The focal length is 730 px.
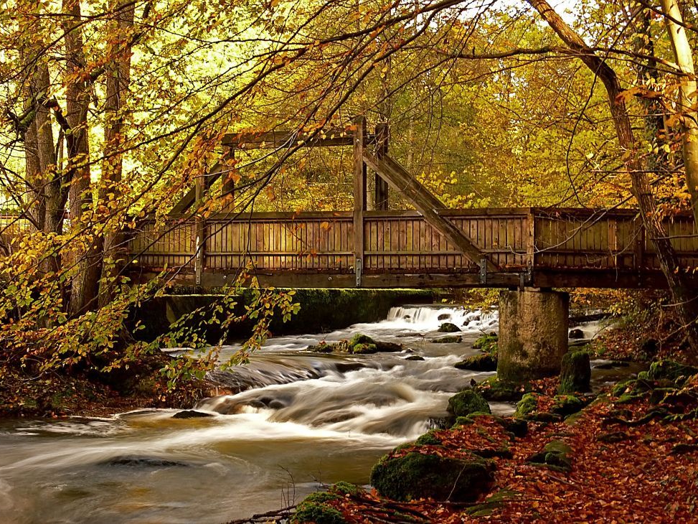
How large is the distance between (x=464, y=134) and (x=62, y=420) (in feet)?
56.2

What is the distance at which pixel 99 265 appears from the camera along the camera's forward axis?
13829 millimetres

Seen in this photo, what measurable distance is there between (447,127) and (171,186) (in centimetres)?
2110

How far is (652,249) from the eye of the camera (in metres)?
12.7

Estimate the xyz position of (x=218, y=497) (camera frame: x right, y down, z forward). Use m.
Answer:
(-1.48, 2.67, 8.30)

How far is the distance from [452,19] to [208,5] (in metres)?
3.07

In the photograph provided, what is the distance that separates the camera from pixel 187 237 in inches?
537

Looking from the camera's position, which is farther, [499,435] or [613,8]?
[613,8]

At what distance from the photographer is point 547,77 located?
1643 centimetres

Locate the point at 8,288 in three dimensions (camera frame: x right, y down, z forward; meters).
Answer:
(-2.82, 0.22, 6.06)

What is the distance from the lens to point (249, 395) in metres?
13.3

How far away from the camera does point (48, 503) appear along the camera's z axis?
26.5 ft

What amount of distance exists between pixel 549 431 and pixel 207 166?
6240mm

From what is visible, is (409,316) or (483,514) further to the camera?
(409,316)

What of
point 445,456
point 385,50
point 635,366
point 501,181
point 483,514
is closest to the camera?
point 385,50

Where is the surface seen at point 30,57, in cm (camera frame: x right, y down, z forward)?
(-283, -182, 650)

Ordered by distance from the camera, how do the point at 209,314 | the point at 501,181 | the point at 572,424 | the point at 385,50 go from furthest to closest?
1. the point at 501,181
2. the point at 209,314
3. the point at 572,424
4. the point at 385,50

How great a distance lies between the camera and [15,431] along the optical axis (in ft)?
35.2

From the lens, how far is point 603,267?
12600mm

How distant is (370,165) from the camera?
13094 millimetres

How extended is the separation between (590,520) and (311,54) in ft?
14.0

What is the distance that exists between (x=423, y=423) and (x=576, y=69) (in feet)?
20.3

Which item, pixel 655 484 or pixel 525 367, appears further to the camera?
pixel 525 367
